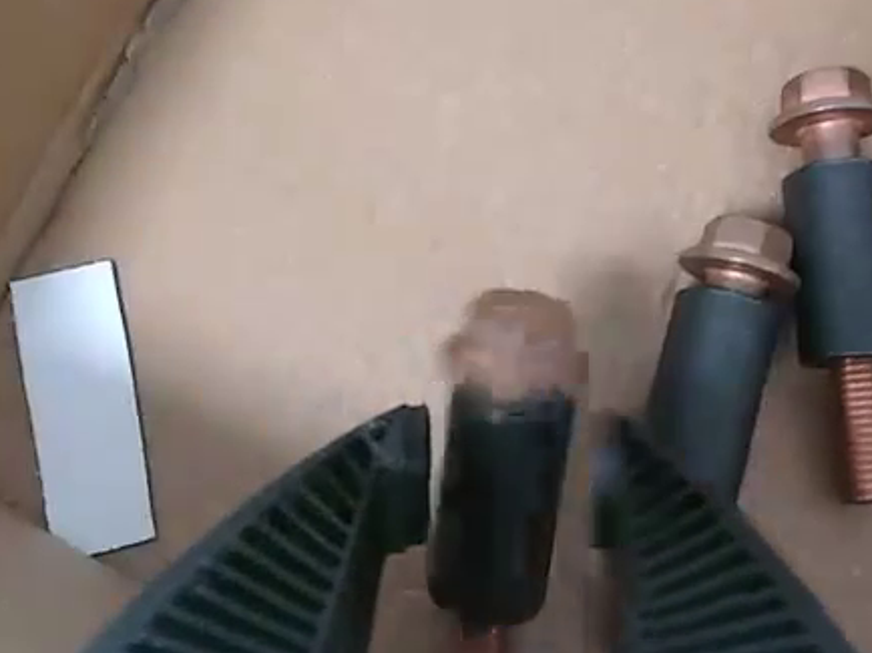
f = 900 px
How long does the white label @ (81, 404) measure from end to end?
I'd put the white label @ (81, 404) at 5.0 centimetres.

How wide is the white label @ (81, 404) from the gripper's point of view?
About 1.8 centimetres across.

